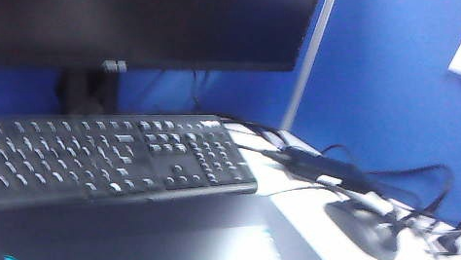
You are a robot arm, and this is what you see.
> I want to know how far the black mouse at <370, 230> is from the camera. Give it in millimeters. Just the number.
526
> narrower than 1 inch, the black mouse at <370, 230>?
No.
